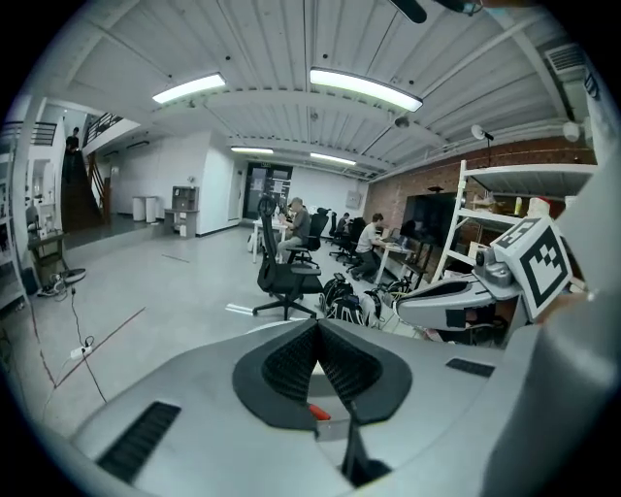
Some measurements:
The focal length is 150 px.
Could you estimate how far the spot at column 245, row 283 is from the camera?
~1.86 meters
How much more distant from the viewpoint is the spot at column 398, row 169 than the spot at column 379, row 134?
~0.99 meters
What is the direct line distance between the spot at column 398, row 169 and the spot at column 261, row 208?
~3.80 meters
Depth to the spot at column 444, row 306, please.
~0.11 meters
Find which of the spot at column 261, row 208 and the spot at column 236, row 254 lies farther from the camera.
The spot at column 236, row 254
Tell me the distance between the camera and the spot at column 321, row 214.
~2.75 meters
